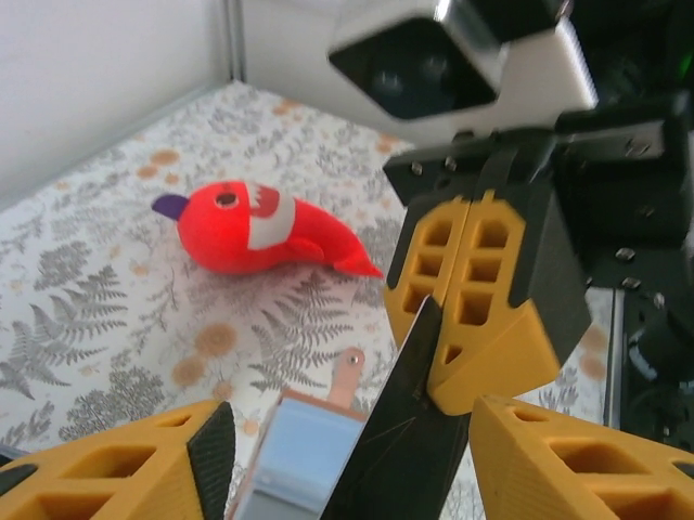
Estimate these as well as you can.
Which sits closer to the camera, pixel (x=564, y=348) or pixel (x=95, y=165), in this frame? pixel (x=564, y=348)
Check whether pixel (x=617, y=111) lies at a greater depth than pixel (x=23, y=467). Yes.
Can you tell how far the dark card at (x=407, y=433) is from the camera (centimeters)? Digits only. 11.8
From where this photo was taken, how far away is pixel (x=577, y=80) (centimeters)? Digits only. 13.1
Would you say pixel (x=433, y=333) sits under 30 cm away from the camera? Yes.
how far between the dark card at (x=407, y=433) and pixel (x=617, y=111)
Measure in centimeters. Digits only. 11.4
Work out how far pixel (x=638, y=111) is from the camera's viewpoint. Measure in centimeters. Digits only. 12.4
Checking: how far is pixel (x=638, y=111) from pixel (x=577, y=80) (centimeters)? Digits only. 2.0
